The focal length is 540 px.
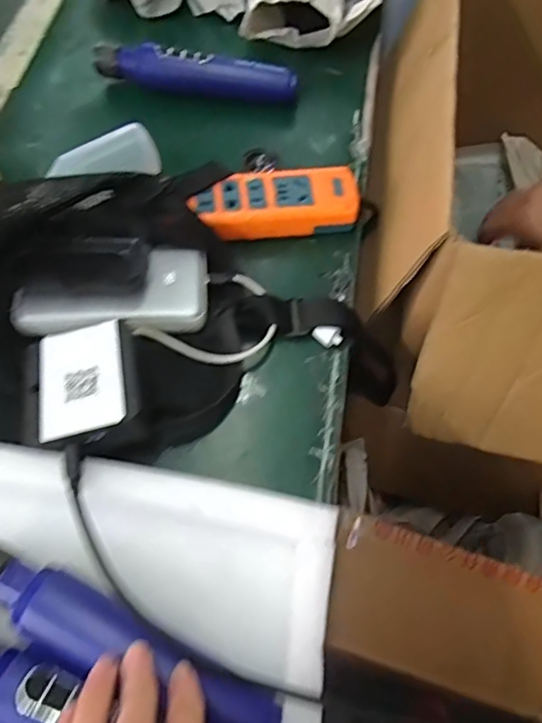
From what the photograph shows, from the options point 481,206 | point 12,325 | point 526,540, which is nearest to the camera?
point 12,325

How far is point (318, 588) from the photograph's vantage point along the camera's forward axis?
30.5 cm

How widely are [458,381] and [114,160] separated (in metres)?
0.333

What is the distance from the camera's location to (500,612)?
47.7cm

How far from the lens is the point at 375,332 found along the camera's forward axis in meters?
0.493

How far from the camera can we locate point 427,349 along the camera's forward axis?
0.409 meters

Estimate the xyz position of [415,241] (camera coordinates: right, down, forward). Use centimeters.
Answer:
(10.5, -8.7, 39.3)

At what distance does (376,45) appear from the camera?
0.563 meters

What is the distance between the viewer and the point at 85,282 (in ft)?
1.259

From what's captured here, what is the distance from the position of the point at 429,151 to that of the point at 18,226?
320 mm

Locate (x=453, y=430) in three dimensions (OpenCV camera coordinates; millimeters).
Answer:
(155, 59, 458)

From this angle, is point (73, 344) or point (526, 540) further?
point (526, 540)

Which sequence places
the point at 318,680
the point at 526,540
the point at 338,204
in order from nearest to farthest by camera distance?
the point at 318,680 → the point at 338,204 → the point at 526,540

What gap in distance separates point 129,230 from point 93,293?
0.057m

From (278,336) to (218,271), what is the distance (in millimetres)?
72

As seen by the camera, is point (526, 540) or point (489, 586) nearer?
point (489, 586)

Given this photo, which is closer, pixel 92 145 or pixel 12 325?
pixel 12 325

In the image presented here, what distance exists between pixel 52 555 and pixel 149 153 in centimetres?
32.5

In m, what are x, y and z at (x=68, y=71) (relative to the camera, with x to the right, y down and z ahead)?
(-0.207, -0.298, 0.552)

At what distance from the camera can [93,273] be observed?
15.23 inches

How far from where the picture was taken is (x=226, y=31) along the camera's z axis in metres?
0.590

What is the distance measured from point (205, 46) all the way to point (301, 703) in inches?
24.32

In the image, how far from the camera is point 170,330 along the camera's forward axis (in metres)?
0.404
